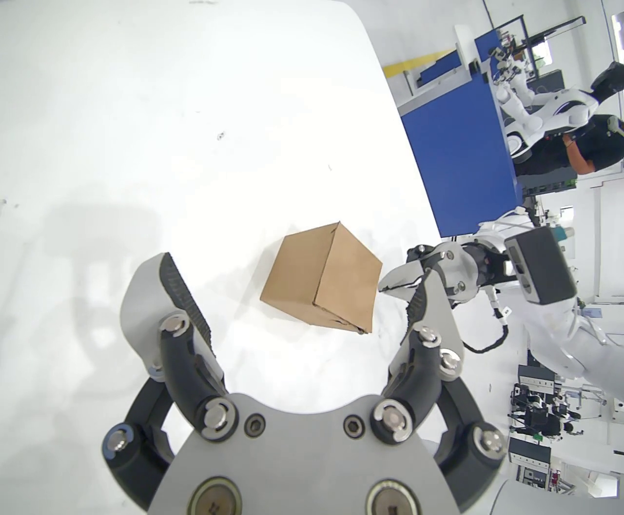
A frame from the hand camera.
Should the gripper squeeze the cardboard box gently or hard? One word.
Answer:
Gently
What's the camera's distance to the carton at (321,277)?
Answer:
19.2 centimeters
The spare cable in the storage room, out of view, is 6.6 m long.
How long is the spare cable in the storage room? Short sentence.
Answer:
The spare cable is 6.6 m long.
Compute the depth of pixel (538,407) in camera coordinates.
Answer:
429.2 centimeters
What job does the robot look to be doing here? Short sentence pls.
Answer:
It looks to be reaching for a cardboard box to pick it up or handle it.
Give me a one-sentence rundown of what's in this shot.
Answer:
A two-fingered gripper is over a white table with a brown cardboard box on it, with another robot arm beside it and a lab-like workspace with a blue surface in the background.
